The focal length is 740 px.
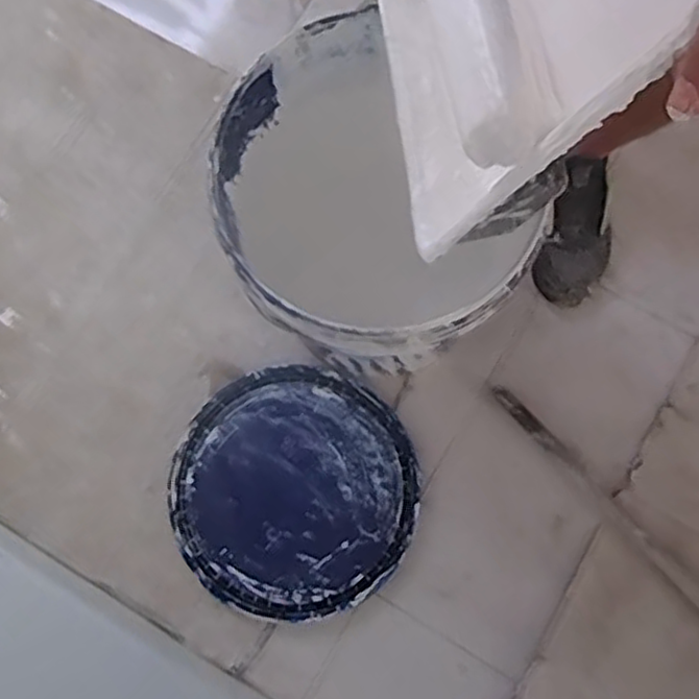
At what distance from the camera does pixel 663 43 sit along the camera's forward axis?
32.6cm

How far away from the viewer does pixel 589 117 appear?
37.9 centimetres

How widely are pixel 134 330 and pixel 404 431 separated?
39.2 centimetres

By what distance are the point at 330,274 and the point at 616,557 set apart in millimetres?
498

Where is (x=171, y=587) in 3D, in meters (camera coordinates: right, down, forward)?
(-0.230, 0.308, 0.956)

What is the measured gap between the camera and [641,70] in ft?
1.12

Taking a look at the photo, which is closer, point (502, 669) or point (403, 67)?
point (403, 67)

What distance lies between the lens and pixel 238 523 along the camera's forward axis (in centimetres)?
94.3

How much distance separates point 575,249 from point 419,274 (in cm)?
24.7

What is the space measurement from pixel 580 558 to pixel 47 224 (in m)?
0.83

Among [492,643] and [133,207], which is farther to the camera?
[133,207]

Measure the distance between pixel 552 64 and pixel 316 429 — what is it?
617 millimetres

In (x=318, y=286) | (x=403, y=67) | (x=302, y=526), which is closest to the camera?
(x=403, y=67)

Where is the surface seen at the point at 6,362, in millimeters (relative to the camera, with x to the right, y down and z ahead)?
(-470, 18, 1016)

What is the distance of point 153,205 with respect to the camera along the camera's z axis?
1.00m

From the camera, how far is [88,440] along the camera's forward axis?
3.177ft

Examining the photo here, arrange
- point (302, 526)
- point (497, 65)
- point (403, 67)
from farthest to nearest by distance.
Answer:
point (302, 526)
point (403, 67)
point (497, 65)

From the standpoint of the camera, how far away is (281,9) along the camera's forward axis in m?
1.05

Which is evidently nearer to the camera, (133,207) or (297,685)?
(297,685)

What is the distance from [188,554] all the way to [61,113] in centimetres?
65.1

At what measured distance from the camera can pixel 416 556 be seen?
943 millimetres

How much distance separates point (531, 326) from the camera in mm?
967

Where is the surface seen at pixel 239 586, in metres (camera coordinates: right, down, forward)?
(-0.138, 0.298, 0.929)
